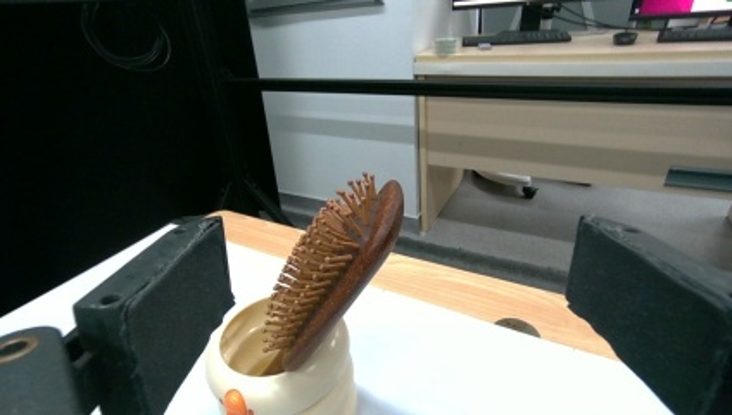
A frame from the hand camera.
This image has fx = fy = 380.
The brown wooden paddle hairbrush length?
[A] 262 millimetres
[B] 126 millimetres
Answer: [B] 126 millimetres
